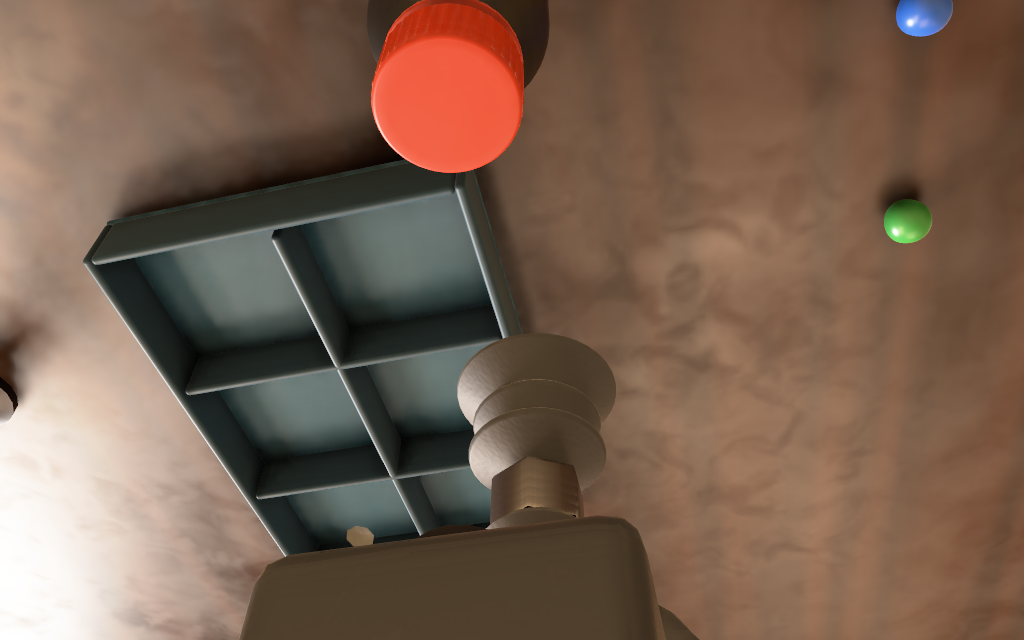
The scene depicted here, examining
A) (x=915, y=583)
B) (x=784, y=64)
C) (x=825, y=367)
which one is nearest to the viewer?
(x=784, y=64)

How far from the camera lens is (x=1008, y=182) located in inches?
13.89

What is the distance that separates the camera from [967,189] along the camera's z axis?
0.35 m

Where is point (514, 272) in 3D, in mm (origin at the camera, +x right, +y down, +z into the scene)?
(1, -21, 385)

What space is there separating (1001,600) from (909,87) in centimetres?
38.8

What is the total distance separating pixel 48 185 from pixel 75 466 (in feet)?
0.61

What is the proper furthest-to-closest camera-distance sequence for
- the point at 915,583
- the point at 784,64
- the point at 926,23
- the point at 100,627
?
the point at 100,627
the point at 915,583
the point at 784,64
the point at 926,23

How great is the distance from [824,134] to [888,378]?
0.485 ft

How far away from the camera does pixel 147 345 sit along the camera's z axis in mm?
375

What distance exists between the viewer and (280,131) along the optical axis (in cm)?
34.0

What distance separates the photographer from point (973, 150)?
343mm

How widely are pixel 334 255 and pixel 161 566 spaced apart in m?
0.28

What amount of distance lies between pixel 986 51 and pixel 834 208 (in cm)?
7.9

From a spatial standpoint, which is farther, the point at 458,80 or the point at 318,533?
the point at 318,533

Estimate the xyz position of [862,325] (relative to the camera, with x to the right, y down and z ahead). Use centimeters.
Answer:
(16.5, 0.3, 40.3)

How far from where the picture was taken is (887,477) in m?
0.47

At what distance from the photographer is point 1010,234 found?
1.212ft

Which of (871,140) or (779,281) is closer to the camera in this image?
(871,140)

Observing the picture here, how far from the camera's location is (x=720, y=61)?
0.32m

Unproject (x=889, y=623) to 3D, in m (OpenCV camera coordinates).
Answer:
(0.251, 0.202, 0.571)

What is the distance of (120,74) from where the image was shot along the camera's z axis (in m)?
0.33

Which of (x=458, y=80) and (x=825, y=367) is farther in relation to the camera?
(x=825, y=367)
